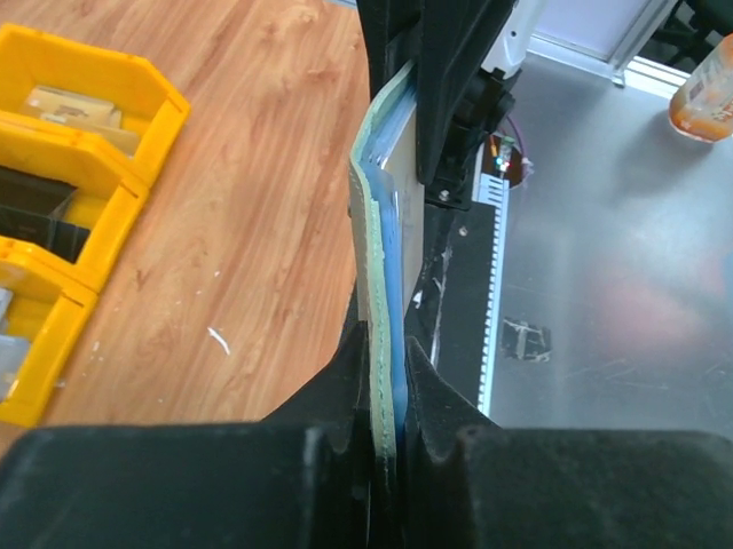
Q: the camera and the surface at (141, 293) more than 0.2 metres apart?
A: Yes.
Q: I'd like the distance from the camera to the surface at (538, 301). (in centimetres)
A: About 56 centimetres.
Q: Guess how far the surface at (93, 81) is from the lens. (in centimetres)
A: About 55 centimetres.
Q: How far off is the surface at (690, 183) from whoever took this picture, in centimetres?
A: About 70 centimetres.
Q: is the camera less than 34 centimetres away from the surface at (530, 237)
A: No.
